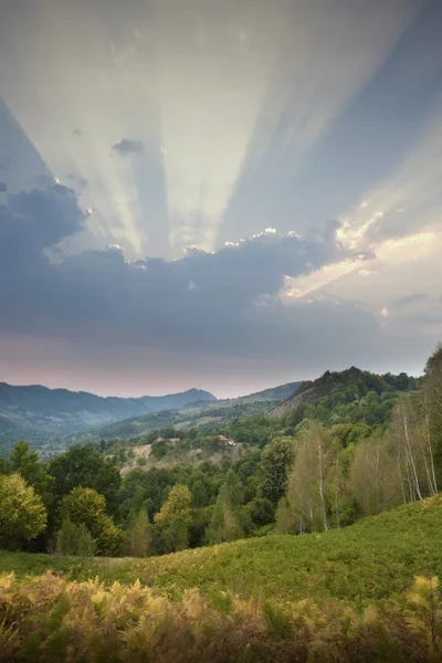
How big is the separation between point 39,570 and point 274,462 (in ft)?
184

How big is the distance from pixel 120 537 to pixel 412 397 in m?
42.4

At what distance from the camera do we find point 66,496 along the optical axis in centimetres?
4203

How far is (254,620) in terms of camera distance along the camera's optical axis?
18.9ft

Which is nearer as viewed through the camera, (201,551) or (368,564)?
(368,564)

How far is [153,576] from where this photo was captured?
2102 cm

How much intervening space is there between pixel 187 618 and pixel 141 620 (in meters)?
0.91

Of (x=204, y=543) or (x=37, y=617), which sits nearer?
(x=37, y=617)

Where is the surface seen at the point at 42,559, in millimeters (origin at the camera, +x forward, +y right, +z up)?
(26688, -14385, -18393)

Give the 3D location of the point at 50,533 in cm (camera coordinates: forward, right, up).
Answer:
(3959, -2042, -2412)

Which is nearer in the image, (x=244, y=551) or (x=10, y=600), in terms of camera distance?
(x=10, y=600)

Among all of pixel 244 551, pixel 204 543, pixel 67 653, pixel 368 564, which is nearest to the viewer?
pixel 67 653

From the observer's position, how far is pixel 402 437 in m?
40.5

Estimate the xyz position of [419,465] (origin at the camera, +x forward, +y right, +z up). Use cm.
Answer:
(4256, 2550, -1726)

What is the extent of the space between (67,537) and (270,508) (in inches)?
1784

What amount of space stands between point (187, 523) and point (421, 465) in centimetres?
3976

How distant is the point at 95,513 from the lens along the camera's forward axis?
4088 cm

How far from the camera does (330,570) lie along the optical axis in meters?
17.3

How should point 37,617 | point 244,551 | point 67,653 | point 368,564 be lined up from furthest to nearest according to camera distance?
point 244,551
point 368,564
point 37,617
point 67,653

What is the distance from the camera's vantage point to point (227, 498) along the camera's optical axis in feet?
201

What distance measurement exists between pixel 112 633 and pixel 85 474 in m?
49.5

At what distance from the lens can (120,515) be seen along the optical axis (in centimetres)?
5469

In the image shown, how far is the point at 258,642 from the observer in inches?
201
